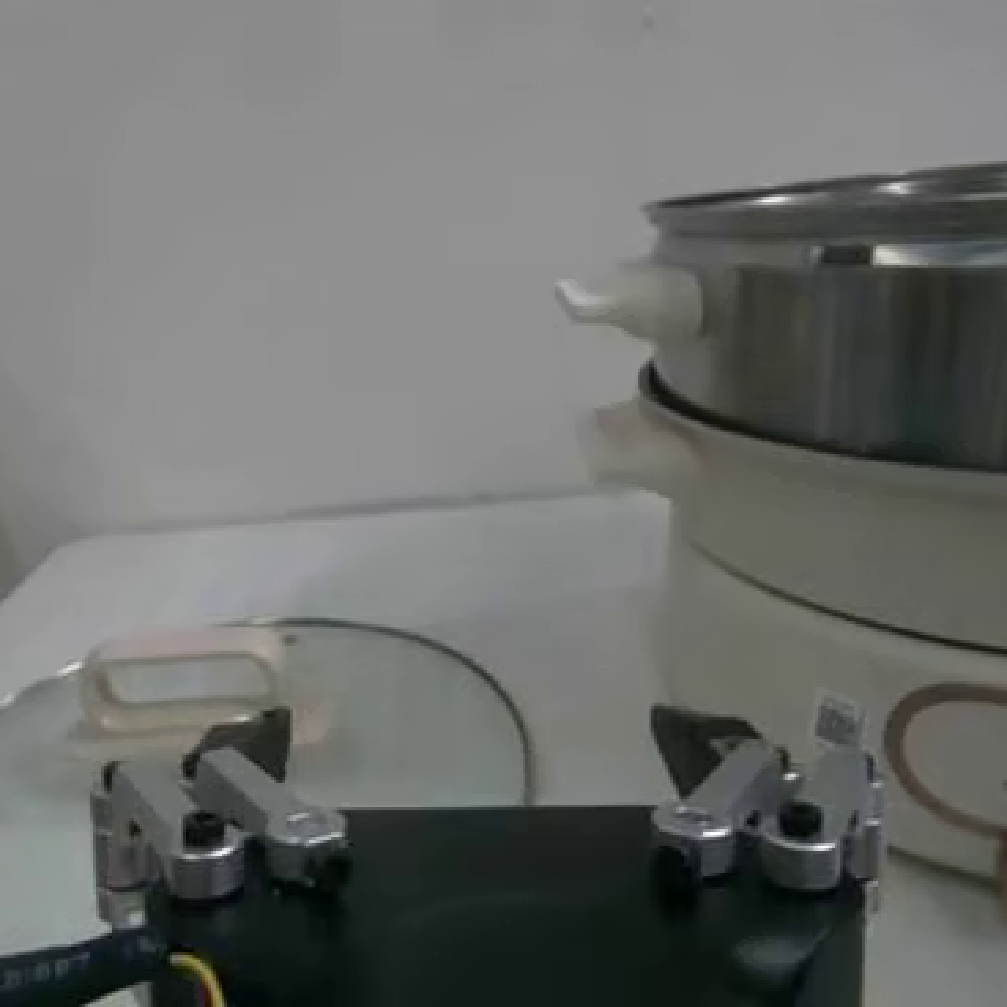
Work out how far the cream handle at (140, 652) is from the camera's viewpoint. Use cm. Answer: About 36.2 cm.
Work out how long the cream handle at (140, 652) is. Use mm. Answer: About 86 mm.
